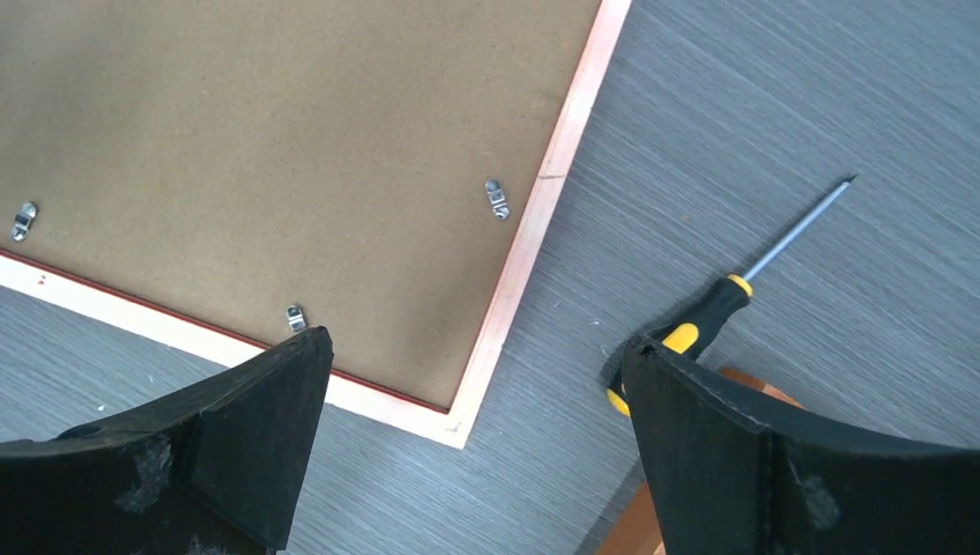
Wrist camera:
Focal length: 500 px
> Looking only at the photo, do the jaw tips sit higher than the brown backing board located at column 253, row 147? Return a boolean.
False.
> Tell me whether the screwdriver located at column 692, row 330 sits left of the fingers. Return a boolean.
False
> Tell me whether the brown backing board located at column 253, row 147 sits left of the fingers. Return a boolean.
True
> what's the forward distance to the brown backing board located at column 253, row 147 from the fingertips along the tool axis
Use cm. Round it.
The brown backing board located at column 253, row 147 is 16 cm ahead.
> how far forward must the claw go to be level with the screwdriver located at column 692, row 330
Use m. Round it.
0.08 m from the fingertips.
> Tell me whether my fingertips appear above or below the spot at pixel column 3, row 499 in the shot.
In the shot, the fingertips are above the spot at pixel column 3, row 499.
